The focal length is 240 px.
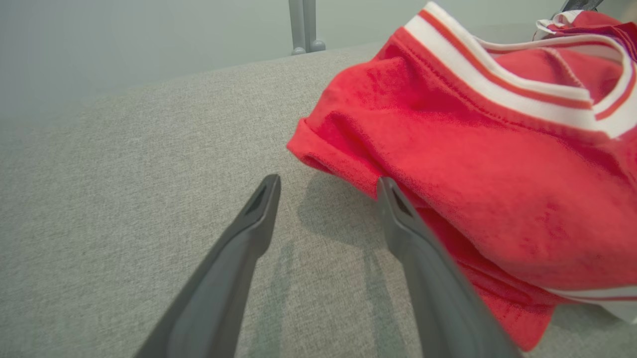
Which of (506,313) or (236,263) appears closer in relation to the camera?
(236,263)

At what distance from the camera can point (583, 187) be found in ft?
0.268

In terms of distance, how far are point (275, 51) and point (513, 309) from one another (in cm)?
61.2

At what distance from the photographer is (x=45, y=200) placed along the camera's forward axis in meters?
0.162

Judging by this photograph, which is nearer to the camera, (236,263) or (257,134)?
(236,263)

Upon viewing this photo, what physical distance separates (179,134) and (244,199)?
93 millimetres

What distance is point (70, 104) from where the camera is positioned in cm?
24.6

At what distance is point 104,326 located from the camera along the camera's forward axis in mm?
115

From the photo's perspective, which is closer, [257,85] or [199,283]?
[199,283]

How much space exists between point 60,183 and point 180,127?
0.093 m

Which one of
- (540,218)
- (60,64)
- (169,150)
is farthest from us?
(60,64)

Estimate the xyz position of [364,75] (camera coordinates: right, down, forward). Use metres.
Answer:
(0.021, -0.043, 0.108)

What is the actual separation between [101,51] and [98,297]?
21.24 inches

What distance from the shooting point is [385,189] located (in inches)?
3.58

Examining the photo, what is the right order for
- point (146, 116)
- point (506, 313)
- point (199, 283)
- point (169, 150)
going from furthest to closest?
point (146, 116) > point (169, 150) > point (506, 313) > point (199, 283)

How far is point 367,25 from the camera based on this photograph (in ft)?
2.033

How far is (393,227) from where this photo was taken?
7.9 cm

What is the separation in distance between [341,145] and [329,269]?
70 millimetres

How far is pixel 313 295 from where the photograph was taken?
0.408ft

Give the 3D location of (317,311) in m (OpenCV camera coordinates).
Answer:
(0.000, 0.070, 0.120)

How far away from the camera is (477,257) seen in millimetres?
112

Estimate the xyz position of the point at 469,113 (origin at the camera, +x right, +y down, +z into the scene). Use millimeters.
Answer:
(64, -25, 102)

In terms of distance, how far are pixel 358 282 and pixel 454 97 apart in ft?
0.331
